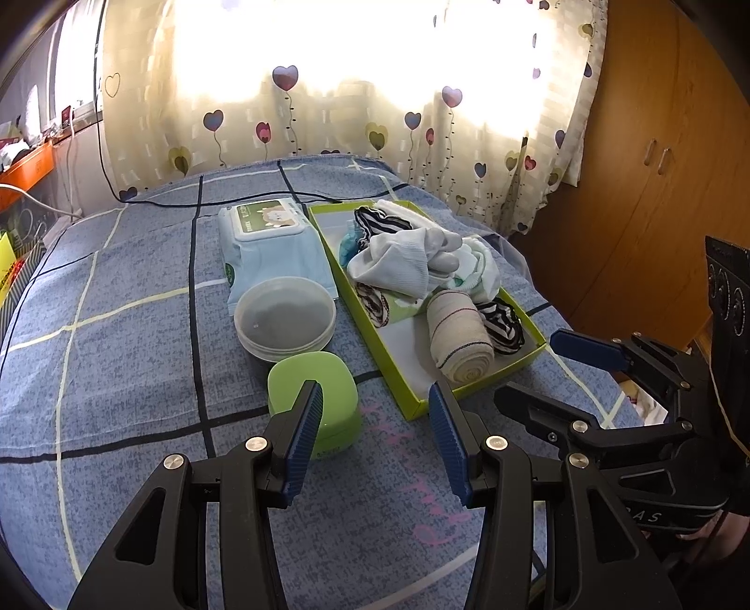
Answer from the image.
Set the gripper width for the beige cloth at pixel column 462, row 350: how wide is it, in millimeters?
45
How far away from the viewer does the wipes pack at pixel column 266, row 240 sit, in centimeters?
22.6
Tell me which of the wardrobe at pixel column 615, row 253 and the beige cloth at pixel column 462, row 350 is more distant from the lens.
wardrobe
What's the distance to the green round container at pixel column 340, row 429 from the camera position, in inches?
5.7
